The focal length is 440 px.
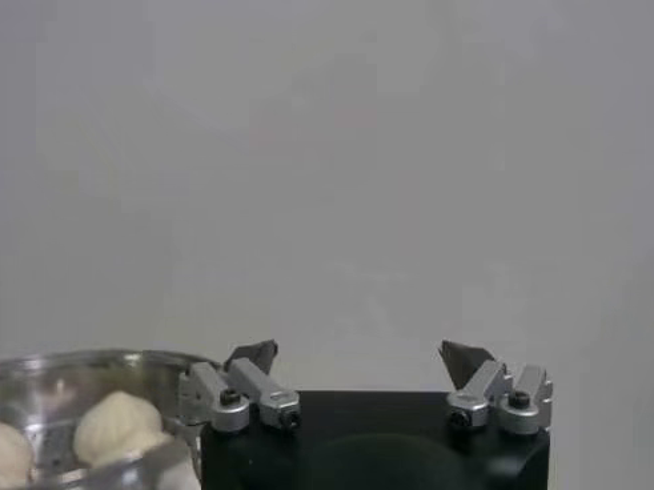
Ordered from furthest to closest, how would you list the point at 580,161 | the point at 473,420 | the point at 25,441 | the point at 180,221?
the point at 180,221 → the point at 580,161 → the point at 25,441 → the point at 473,420

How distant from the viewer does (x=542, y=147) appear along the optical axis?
1.619 ft

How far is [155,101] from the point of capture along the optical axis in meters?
0.627

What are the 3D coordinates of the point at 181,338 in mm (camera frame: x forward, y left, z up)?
(644, 210, -136)

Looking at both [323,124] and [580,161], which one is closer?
[580,161]

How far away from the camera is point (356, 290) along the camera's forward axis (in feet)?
1.869

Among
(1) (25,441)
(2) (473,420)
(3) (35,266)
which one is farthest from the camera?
(3) (35,266)

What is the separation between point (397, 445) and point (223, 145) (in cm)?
53.8

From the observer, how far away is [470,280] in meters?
0.521

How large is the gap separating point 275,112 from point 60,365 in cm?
39.0

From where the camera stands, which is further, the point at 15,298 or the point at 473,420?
the point at 15,298

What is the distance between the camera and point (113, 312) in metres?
0.671

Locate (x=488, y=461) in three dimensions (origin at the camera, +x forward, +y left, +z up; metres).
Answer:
(0.128, -0.048, -0.064)

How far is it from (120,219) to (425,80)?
1.537ft

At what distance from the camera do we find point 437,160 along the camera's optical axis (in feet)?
1.748

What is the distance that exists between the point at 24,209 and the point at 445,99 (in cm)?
64.1

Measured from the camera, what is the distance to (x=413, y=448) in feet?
0.439

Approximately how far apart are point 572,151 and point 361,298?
0.982 feet

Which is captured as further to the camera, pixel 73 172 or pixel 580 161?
pixel 73 172

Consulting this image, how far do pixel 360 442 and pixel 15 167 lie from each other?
0.757 m

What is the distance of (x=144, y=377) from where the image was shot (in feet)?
1.582

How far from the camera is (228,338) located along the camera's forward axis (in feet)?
2.054

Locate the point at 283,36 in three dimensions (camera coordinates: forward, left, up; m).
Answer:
(0.576, 0.056, 0.270)
